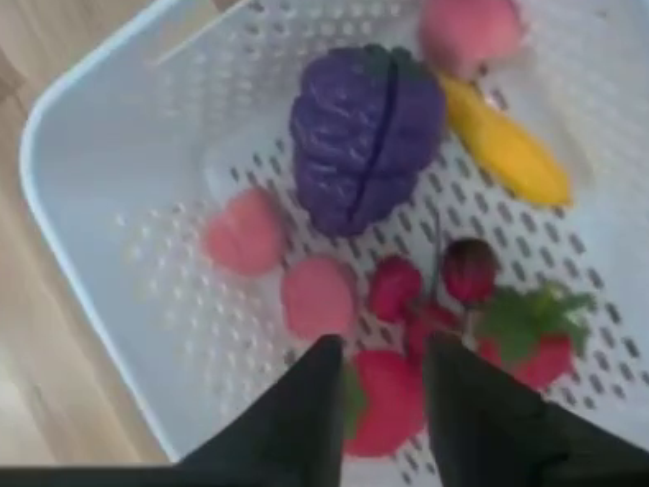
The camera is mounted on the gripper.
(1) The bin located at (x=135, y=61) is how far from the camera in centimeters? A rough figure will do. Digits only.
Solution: 14
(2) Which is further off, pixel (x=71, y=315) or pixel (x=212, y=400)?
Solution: pixel (x=71, y=315)
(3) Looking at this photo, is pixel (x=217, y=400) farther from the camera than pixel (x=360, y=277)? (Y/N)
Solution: N.
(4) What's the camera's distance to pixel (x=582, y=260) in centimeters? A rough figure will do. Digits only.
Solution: 20
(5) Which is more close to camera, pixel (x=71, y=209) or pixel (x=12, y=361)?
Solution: pixel (x=71, y=209)
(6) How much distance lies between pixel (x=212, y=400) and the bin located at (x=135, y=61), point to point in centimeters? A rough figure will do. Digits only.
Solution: 10
